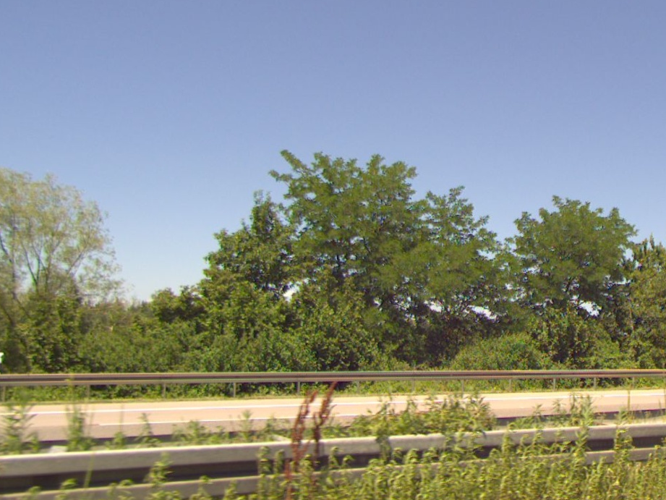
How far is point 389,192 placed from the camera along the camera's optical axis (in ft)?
108

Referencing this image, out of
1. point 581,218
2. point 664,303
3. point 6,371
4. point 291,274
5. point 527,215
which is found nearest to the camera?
point 6,371

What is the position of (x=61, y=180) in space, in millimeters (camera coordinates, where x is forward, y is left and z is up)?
(31117, 10320, 2486)

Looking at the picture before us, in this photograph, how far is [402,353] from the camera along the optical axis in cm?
3200

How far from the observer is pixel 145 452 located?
167 inches

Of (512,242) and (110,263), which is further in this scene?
(512,242)

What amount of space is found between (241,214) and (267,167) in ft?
7.42

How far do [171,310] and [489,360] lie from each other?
1202cm

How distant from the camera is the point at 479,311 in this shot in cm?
3411

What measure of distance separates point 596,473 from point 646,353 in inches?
1117

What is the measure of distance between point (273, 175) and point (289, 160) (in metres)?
1.60

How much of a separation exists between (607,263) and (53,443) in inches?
1276

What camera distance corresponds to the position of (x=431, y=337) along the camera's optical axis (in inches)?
1318

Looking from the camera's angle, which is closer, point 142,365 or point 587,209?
point 142,365

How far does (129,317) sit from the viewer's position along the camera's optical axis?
2772 centimetres

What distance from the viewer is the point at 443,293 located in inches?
1203

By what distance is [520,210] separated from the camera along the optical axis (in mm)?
34977

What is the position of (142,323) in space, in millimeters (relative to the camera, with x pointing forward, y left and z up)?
(28381, 6857, -2674)

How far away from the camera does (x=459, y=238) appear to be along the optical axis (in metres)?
35.0

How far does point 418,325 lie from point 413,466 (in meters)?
28.4

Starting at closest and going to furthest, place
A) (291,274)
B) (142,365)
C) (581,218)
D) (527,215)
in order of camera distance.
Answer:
(142,365) → (291,274) → (581,218) → (527,215)

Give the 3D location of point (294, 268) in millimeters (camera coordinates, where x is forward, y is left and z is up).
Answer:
(31786, 1545, -776)

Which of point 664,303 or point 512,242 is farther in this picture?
point 512,242
